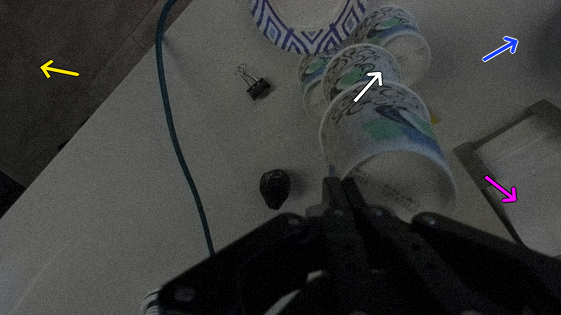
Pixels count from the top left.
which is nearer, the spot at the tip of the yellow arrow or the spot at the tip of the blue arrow The spot at the tip of the blue arrow.
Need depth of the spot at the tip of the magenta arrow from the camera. About 44.5 centimeters.
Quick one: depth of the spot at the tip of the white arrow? About 28.8 centimeters.
